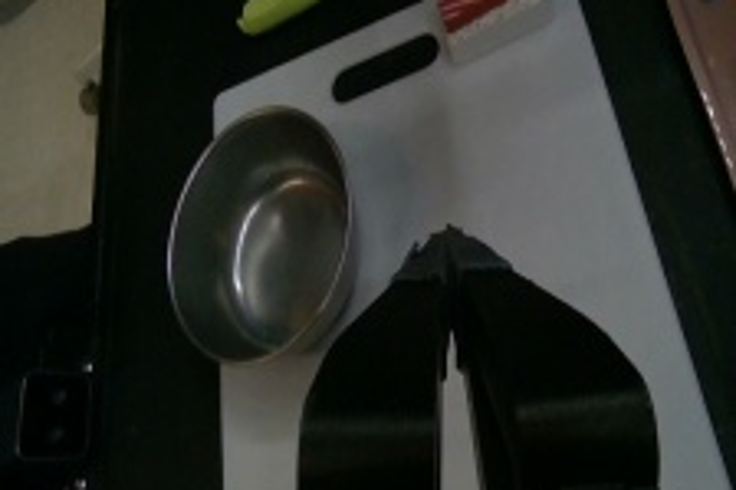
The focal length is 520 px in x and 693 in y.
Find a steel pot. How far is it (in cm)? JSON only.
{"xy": [264, 238], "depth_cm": 34.5}
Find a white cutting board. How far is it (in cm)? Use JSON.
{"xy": [576, 205], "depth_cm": 30.2}
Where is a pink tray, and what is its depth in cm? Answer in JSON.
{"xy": [731, 90], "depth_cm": 29.6}
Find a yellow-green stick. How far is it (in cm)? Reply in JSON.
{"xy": [294, 1], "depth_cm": 39.3}
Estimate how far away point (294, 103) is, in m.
0.38
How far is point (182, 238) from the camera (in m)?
0.31
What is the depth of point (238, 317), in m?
0.33
